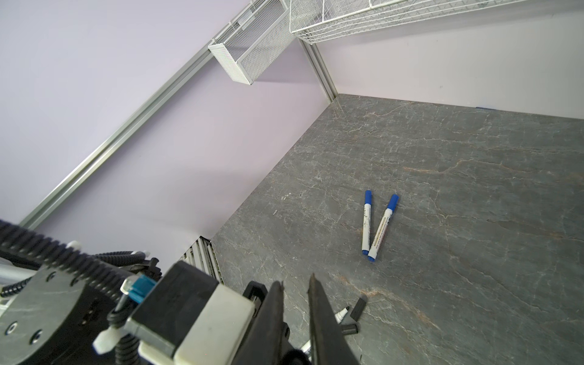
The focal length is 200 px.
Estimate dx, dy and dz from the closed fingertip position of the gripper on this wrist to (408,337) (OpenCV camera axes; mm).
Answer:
(170, 177, 213)

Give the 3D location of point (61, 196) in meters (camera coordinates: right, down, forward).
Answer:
(-0.573, 0.049, 0.501)

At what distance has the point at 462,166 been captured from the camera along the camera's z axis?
1.314ft

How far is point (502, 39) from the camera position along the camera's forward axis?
350mm

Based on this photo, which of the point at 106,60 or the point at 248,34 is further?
the point at 248,34

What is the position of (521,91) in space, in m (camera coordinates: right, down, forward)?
(0.418, -0.146, 0.378)

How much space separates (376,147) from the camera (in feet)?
1.794

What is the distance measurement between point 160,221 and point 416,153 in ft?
2.466

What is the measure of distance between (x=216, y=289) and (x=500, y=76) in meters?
0.562

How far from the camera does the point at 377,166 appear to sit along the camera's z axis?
1.673 ft

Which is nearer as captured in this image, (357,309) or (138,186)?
(357,309)

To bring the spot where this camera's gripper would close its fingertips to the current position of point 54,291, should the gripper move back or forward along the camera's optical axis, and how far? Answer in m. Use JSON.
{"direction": "forward", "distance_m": 0.047}

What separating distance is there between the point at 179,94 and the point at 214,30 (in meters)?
0.193

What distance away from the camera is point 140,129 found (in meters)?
0.553

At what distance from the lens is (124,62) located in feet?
1.626

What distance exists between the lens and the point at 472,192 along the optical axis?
14.45 inches

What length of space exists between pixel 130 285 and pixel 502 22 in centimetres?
56.2

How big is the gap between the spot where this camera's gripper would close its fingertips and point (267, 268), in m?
0.461

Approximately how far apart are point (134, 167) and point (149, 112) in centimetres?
15.6

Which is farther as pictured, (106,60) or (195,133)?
(195,133)

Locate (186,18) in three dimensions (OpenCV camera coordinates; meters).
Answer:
(-0.282, -0.379, 0.528)

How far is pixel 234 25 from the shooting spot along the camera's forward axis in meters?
0.573

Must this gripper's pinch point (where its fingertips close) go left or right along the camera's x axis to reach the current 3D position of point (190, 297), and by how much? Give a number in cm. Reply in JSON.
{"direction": "left", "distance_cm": 4.7}

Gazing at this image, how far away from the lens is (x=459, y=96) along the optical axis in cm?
47.1

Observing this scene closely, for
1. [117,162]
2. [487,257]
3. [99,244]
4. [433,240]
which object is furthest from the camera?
[99,244]

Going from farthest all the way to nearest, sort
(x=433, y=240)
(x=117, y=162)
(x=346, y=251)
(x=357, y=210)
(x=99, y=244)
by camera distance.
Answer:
(x=99, y=244) → (x=117, y=162) → (x=357, y=210) → (x=346, y=251) → (x=433, y=240)

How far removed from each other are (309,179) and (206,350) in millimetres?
544
